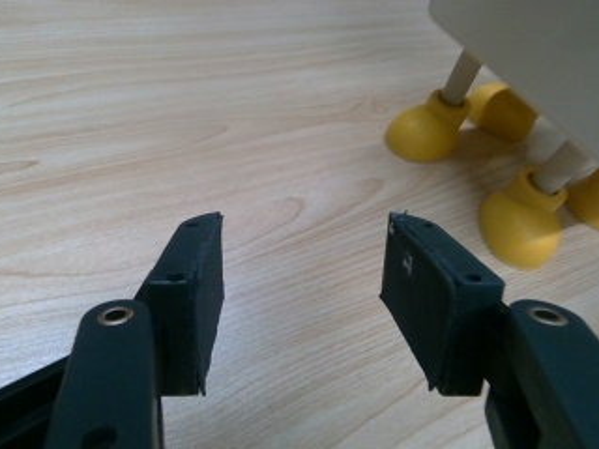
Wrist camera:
### Nearer to camera: the feet near (525, 225), or the point at (395, 53)?
feet near (525, 225)

### how far away is the point at (401, 66) from the camera in this shot
(in cm) Just the number.
30.8

### Could you figure out which of the point at (470, 427) and the point at (444, 206) is farther away?
point at (444, 206)

### Compare the point at (47, 397) with the point at (229, 36): which one is closer to the camera?
point at (47, 397)

### I'd like the distance from the camera to the point at (188, 28). (in cm) Just the number.
28.3

